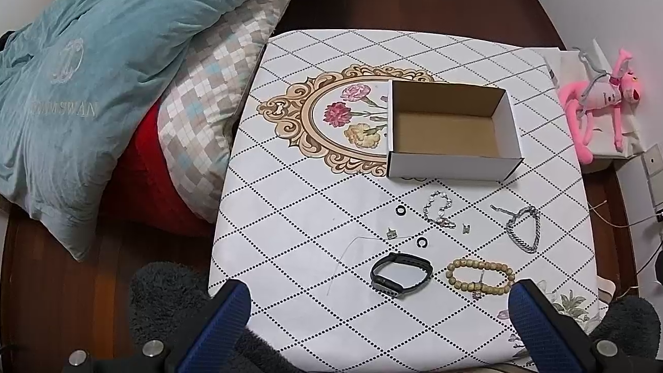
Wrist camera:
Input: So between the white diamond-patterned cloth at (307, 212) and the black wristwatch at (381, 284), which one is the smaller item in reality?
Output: black wristwatch
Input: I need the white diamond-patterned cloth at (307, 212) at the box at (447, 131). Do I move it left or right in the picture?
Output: right
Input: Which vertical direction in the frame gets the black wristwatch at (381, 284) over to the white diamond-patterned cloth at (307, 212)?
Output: up
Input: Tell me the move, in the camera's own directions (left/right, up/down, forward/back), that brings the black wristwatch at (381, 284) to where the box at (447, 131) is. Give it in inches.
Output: right 4.0, up 8.1, forward 3.6
